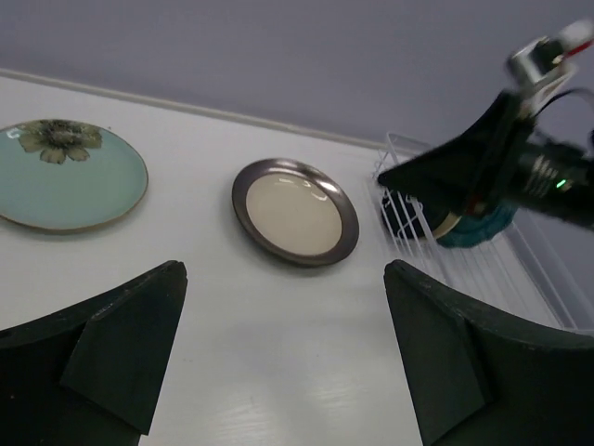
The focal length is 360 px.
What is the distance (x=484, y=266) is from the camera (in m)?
0.749

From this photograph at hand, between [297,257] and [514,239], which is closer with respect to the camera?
[297,257]

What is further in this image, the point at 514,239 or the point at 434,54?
the point at 514,239

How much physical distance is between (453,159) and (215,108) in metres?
0.554

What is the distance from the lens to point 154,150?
0.580 meters

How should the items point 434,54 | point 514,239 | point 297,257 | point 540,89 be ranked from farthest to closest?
point 514,239 > point 434,54 > point 297,257 > point 540,89

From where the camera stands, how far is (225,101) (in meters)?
0.720

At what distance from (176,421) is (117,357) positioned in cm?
33.1

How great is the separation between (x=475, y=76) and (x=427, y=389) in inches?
33.94

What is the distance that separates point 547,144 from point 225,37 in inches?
20.90

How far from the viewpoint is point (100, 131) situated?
53.4cm

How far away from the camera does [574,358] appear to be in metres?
0.048

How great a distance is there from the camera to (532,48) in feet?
0.962

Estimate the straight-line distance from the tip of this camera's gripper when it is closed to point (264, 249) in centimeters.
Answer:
40.3

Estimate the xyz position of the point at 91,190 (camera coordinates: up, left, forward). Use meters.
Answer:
(0.050, 0.279, 0.483)

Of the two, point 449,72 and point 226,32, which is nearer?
point 226,32

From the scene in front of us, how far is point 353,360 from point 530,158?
33.6cm

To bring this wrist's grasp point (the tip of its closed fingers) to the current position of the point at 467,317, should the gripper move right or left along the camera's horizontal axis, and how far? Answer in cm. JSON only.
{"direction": "right", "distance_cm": 4.6}

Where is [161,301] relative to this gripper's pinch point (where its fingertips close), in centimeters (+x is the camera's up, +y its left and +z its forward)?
(-0.9, 4.2, -2.3)

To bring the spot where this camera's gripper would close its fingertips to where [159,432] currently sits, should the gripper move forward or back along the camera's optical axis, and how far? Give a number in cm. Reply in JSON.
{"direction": "forward", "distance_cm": 21.1}

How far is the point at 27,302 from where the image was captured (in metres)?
0.381

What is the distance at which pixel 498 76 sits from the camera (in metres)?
0.806

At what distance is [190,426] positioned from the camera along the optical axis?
0.374 metres

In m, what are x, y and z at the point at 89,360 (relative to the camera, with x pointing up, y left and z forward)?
(-0.031, 0.049, 0.084)

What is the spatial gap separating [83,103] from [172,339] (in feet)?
1.934

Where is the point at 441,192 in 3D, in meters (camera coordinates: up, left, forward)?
(0.030, -0.119, 0.303)

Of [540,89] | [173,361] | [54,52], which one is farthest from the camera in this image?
[54,52]
